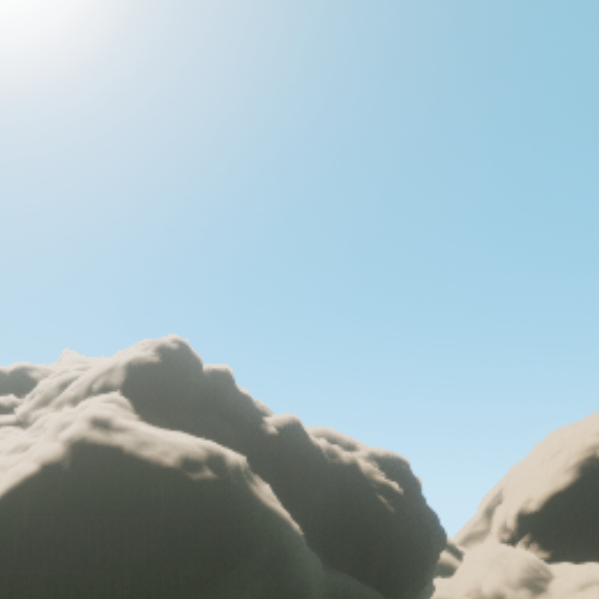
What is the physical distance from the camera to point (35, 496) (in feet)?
104

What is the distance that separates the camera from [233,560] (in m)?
32.3

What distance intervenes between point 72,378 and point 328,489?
21.2 meters

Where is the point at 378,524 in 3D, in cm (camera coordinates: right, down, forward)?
(595, 1724, 5361)

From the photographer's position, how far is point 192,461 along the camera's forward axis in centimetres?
3603

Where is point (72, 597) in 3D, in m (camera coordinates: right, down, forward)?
(-9.60, 12.69, 28.70)

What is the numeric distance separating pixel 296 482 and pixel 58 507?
24.1 m

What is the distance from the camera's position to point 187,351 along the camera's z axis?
53.6 metres

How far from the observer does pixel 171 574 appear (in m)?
30.4

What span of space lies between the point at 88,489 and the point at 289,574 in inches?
473

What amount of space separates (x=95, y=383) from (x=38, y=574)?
692 inches

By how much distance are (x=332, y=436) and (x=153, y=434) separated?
30.7m

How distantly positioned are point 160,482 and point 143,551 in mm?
4185

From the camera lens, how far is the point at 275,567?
119ft

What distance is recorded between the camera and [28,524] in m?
31.1

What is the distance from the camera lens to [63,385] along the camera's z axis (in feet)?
161

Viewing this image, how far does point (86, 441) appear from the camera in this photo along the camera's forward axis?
35.1 meters

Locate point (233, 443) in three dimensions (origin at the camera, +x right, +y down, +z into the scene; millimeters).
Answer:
(-4454, 10005, 48256)

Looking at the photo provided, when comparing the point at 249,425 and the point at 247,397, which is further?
the point at 247,397
